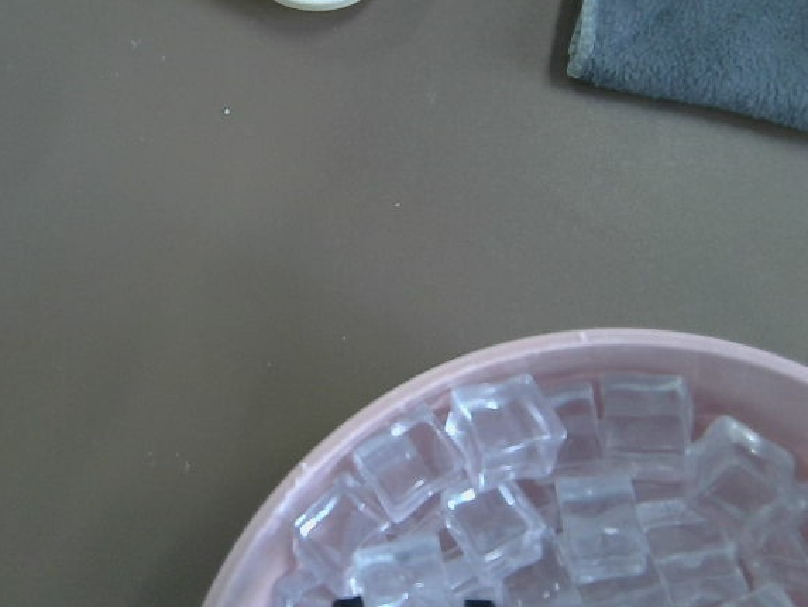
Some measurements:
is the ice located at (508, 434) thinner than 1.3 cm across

no

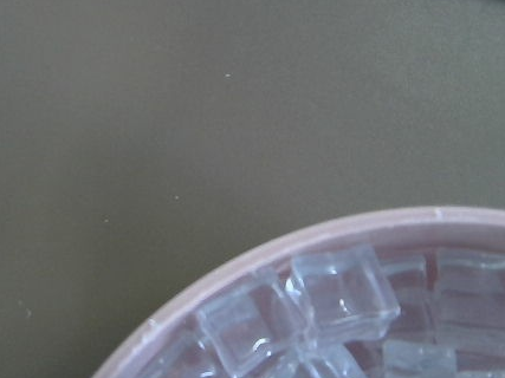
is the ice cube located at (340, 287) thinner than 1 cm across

no

